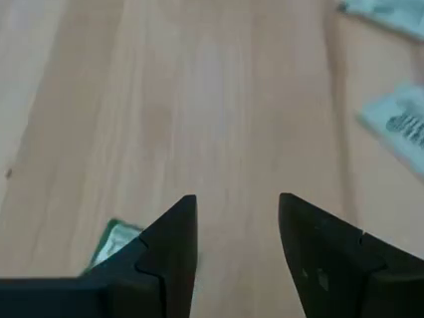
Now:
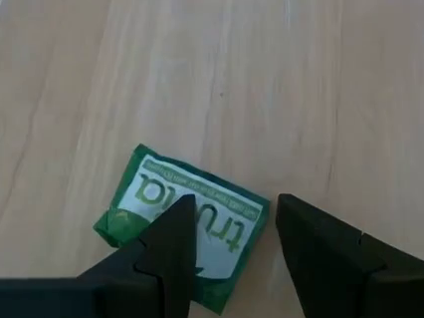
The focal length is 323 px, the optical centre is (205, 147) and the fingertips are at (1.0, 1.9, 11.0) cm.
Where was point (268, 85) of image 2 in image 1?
[203, 167]
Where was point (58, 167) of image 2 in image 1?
[64, 235]
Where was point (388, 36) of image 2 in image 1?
[283, 124]
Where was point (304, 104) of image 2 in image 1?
[227, 178]
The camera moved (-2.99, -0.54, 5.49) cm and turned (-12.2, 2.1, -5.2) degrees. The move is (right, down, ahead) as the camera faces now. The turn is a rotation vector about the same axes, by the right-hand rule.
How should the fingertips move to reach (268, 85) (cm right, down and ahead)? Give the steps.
Same point in image 1: (203, 167)
Lens distortion: small
Corrected for the turn = (203, 167) rotated by (12.2, -2.1, 5.2) degrees = (192, 97)
Parallax in x = 192 − 268 = -76 px
Pixels from centre = 192 − 205 = -13 px
Depth = (focal length × move right − pixels from centre × move ahead) / parallax = (323 × (-2.99) − (-13) × 5.49) / (-76) = (-965.77 − (-71.37)) / (-76) = -894.4 / (-76) = 11.8 cm
Right of the camera = (x − centre x) × depth / focal length = (268 − 205) × 11.8 / 323 = 2.3 cm
Down from the camera = (y − centre y) × depth / focal length = (85 − 147) × 11.8 / 323 = -2.3 cm
Offset = (right, down, depth) − fingertips = (2.3, -2.3, 11.8) − (1.0, 1.9, 11.0) = (1.3, -4.2, 0.8) cm
Would closing now pinch that exact spot? no
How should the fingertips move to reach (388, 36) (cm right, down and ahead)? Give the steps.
Same point in image 1: (283, 124)
Lens distortion: small
Corrected for the turn = (283, 124) rotated by (12.2, -2.1, 5.2) degrees = (278, 60)
Parallax in x = 278 − 388 = -110 px
Pixels from centre = 278 − 205 = 73 px
Depth = (focal length × move right − pixels from centre × move ahead) / parallax = (323 × (-2.99) − 73 × 5.49) / (-110) = (-965.77 − 400.77) / (-110) = -1366.54 / (-110) = 12.4 cm
Right of the camera ≈ 7.1 cm
Down from the camera ≈ -4.4 cm
Offset = (right, down, depth) − fingertips = (7.1, -4.4, 12.4) − (1.0, 1.9, 11.0) = (6.1, -6.3, 1.4) cm
Would closing now pinch that exact spot? no
